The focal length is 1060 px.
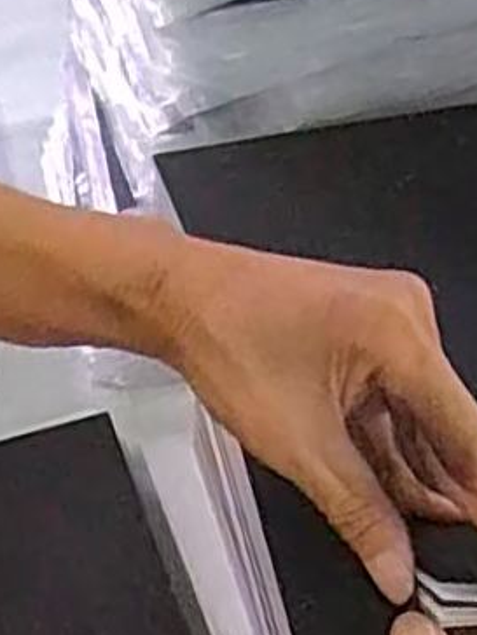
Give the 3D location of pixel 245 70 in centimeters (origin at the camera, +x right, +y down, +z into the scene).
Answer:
(0.4, -15.0, 63.3)

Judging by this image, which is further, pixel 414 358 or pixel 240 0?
pixel 240 0

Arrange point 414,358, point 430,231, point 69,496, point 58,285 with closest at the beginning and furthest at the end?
1. point 414,358
2. point 58,285
3. point 430,231
4. point 69,496

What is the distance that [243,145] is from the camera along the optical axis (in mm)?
623

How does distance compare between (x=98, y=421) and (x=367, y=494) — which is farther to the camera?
(x=98, y=421)

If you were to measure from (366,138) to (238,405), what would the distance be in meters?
0.351

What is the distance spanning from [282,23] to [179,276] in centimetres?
35.2

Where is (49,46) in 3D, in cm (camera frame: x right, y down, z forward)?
(-21.6, -31.0, 118.0)

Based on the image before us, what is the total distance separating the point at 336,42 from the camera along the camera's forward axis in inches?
25.26

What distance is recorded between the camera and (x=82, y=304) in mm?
327

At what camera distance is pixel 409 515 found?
0.357 m

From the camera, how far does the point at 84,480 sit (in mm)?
679

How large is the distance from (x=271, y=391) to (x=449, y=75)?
0.434 meters

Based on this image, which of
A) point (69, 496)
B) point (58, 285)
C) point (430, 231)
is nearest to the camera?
point (58, 285)

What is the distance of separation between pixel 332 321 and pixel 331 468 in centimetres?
4.2

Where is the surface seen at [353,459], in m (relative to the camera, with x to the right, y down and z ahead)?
(0.033, 0.040, 0.306)

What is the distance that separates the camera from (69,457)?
2.261 ft

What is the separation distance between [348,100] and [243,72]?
0.241 feet

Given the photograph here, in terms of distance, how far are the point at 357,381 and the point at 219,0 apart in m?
0.374

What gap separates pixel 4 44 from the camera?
1157mm

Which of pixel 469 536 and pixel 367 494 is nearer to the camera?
pixel 367 494

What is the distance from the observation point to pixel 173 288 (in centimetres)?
32.1

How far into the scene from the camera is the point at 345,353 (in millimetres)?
299
